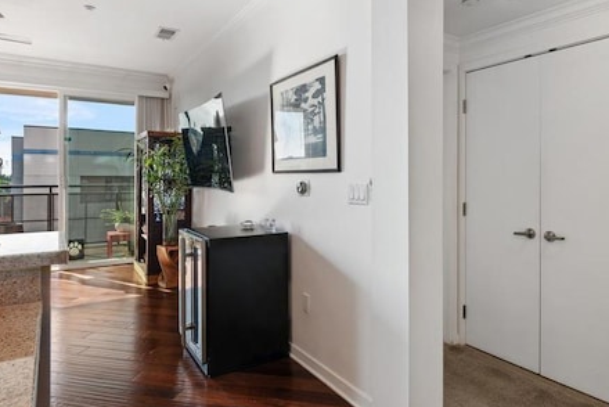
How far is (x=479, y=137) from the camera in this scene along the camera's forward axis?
9.55 ft

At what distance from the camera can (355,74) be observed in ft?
7.05

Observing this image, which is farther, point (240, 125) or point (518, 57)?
point (240, 125)

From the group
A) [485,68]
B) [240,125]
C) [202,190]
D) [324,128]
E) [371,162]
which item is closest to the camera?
[371,162]

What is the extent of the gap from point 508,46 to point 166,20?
2889 mm

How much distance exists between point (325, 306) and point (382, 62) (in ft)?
4.78

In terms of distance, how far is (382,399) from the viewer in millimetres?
1946

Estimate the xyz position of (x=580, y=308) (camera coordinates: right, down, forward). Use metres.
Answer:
(1.66, 0.62, 2.41)

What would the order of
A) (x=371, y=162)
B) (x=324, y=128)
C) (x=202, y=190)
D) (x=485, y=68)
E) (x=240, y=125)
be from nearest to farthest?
(x=371, y=162)
(x=324, y=128)
(x=485, y=68)
(x=240, y=125)
(x=202, y=190)

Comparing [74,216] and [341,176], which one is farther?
[74,216]

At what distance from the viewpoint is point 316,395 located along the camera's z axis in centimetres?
238

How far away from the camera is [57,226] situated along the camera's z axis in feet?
19.8

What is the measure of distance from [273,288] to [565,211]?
1.92m

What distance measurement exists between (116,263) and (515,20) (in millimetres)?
5468

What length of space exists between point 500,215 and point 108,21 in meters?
3.72

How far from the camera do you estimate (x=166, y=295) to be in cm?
433

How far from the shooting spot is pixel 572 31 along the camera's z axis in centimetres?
231

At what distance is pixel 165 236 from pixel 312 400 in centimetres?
298

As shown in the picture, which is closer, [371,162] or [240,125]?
[371,162]

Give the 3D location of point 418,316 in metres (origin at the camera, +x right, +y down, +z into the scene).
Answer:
(0.51, 0.49, 1.80)

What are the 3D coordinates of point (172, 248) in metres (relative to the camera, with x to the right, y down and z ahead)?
(-1.40, 0.46, 4.42)

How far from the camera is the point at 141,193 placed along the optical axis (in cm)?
522

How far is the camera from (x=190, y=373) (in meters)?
2.68
